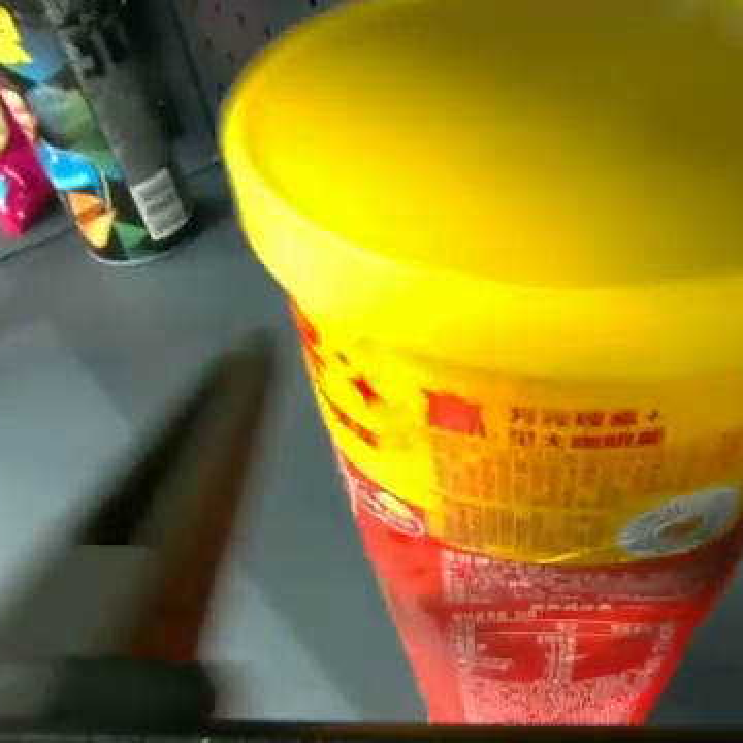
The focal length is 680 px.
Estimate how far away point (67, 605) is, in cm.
7.0
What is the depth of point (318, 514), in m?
0.27
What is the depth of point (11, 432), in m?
0.31
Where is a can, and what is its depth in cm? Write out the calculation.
Location: (65, 58)
Edge pixels: (38, 145), (142, 87)
Size in the image = √((142 − 38)² + (145 − 87)²) = 119 px
True size ≈ 5.8 cm
Distance = focal length × true size ÷ size in the image = 680 × 5.8 ÷ 119 = 33.1 cm
